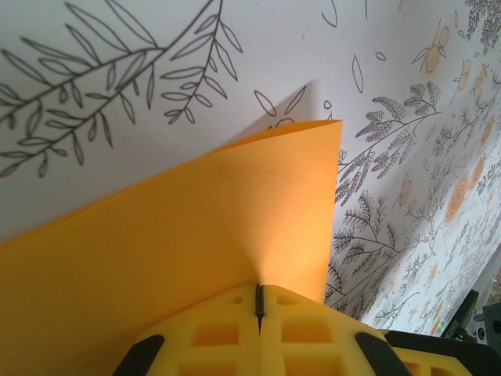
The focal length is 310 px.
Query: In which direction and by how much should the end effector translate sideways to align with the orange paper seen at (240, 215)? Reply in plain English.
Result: For the orange paper seen at (240, 215): 0.005 metres left.
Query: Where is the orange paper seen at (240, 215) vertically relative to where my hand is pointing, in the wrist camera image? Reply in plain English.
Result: Nudge it 0.032 metres up.
